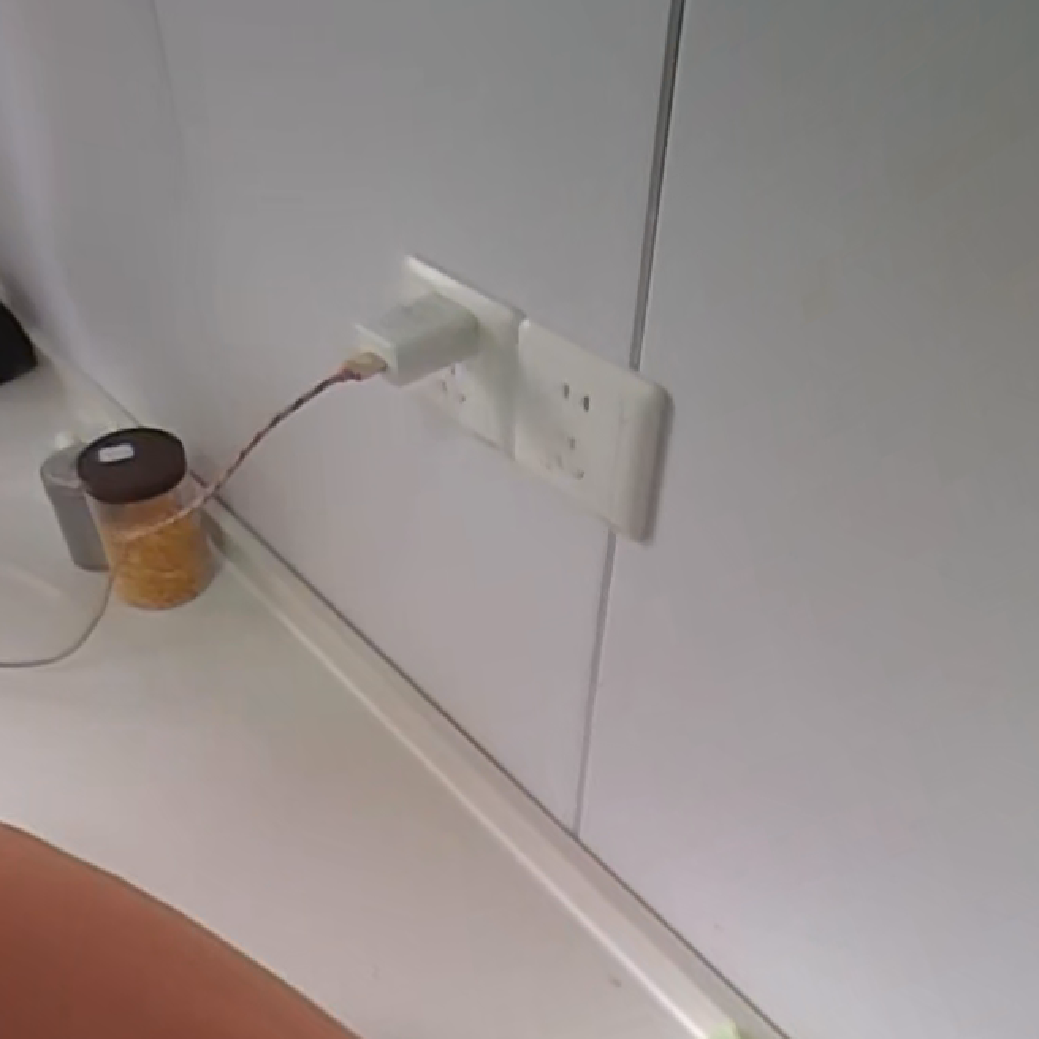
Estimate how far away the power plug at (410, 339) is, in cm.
45.3
